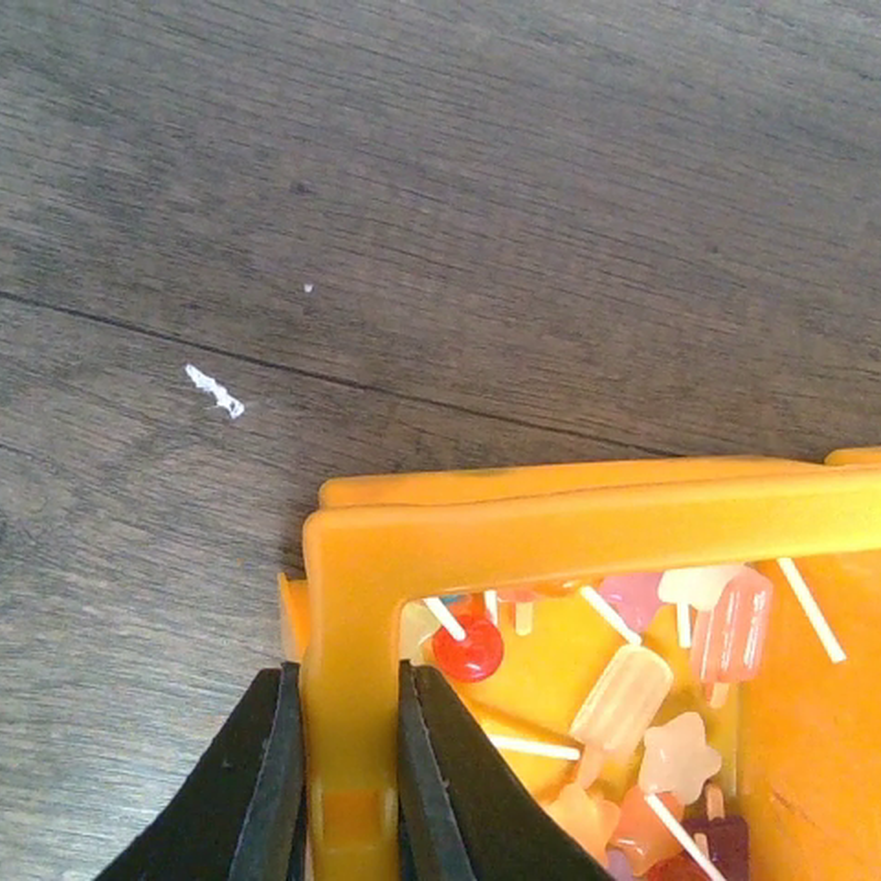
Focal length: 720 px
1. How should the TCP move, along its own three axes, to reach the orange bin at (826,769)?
Right: 9.8 cm / down: 5.0 cm / forward: 3.3 cm.
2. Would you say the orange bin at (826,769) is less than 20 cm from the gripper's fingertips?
Yep.
